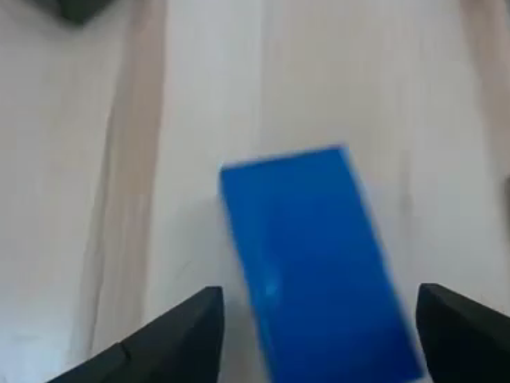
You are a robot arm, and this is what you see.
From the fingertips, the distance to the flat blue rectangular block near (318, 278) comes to 0.3 inches.
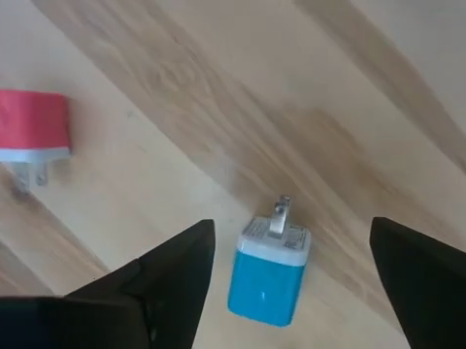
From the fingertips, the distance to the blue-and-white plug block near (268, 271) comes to 2.0 inches.
